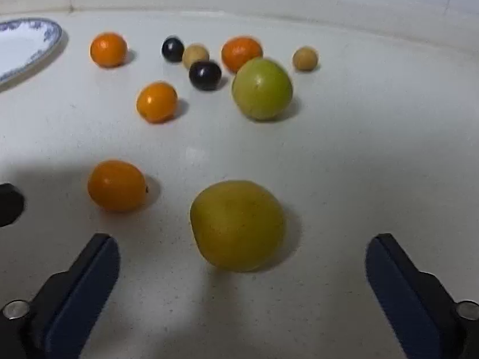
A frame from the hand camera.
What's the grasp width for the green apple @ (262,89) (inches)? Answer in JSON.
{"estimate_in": 2.0}
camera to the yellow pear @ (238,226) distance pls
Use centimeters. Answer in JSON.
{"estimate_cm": 16.5}
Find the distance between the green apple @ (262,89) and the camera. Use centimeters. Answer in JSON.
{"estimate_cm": 27.3}
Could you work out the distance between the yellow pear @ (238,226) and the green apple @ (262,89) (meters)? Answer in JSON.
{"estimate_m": 0.135}
